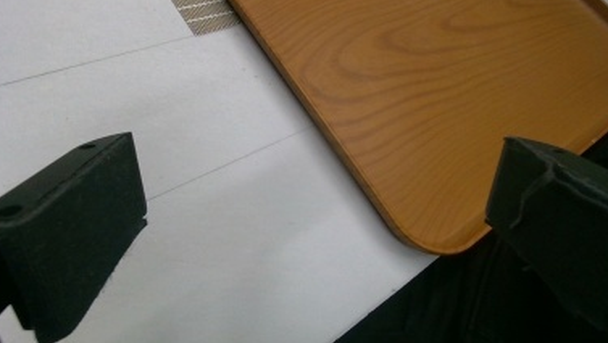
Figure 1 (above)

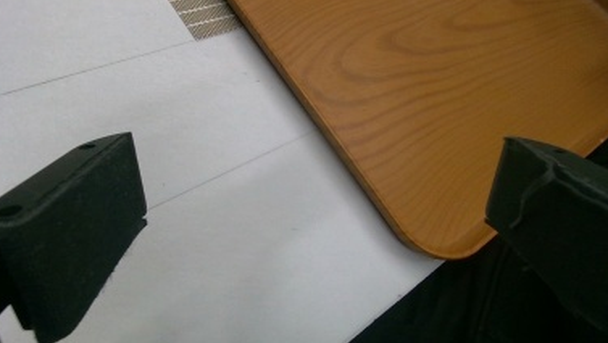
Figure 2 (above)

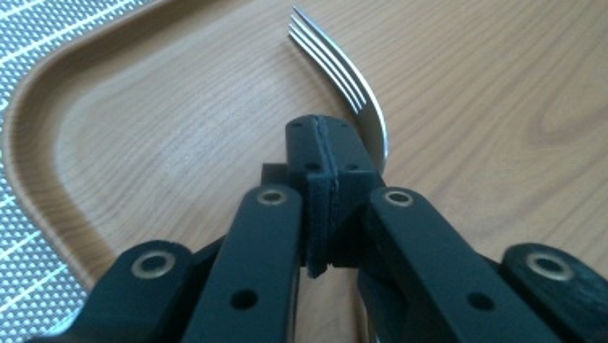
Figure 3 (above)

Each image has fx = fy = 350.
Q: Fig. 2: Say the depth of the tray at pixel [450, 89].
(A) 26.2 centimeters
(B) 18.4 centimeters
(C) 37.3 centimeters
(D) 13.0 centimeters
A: A
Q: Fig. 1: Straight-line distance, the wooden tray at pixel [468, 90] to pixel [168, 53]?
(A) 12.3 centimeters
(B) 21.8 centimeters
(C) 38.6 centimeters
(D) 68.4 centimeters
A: B
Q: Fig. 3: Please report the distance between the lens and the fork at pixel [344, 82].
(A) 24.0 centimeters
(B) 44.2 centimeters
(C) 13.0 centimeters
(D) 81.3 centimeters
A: C
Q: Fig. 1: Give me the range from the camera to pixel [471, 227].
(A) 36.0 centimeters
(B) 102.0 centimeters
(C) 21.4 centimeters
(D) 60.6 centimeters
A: C
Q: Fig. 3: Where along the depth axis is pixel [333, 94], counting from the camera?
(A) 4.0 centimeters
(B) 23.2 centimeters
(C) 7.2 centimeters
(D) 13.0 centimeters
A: D
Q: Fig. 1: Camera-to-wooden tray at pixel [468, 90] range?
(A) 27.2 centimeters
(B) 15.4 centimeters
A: A
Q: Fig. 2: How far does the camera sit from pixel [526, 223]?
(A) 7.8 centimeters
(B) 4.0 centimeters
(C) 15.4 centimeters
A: A
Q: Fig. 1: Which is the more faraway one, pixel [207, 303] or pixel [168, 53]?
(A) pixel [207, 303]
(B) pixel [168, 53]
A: B
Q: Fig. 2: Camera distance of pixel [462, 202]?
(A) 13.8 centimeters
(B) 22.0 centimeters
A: B
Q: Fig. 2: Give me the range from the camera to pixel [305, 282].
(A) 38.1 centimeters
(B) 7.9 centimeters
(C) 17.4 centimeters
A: C
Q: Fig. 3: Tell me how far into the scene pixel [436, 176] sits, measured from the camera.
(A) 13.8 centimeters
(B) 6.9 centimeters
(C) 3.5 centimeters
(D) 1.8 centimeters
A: A
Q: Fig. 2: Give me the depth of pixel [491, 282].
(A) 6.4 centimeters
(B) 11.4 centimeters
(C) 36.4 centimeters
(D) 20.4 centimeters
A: D
